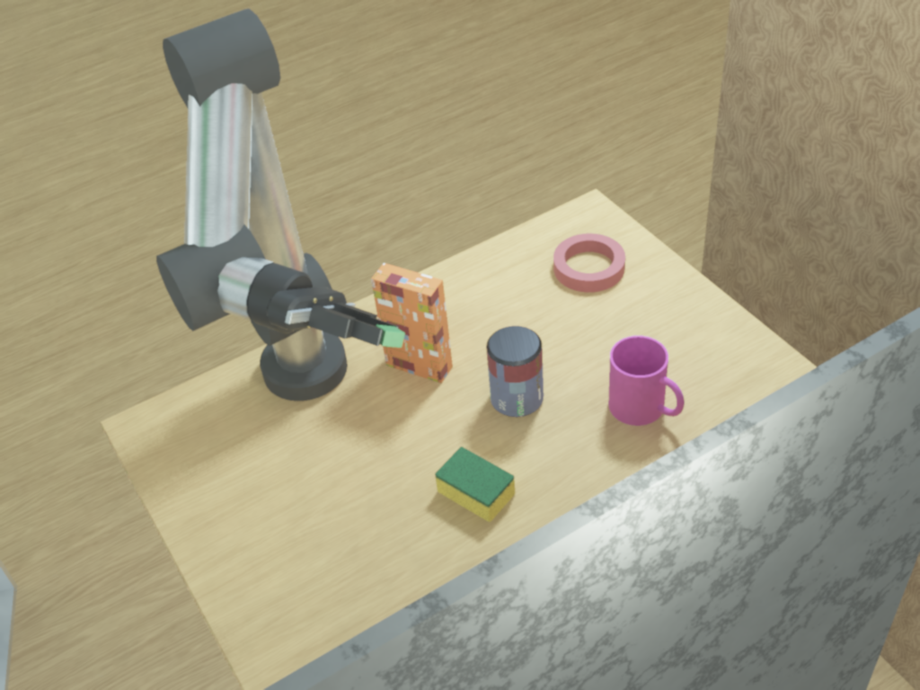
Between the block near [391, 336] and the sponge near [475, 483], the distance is 1.0 feet.
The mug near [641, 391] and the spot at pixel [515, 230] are 1.5 feet apart.
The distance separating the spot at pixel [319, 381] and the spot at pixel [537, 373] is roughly 1.0 feet.
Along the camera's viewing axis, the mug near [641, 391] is 4.8 feet out.
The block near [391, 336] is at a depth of 3.9 feet.
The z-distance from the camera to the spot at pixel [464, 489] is 4.6 feet.
